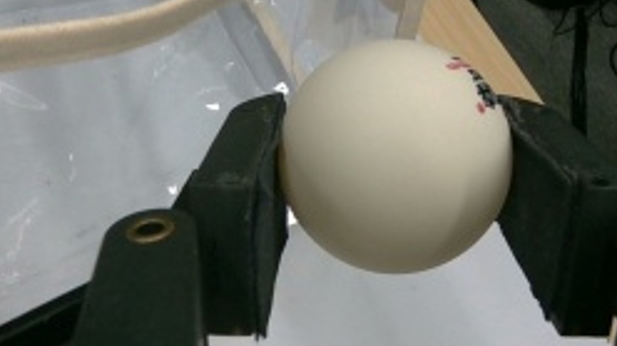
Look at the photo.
<question>I need the width of the white ping-pong ball located at (394, 150).</question>
<answer>about 1.4 in</answer>
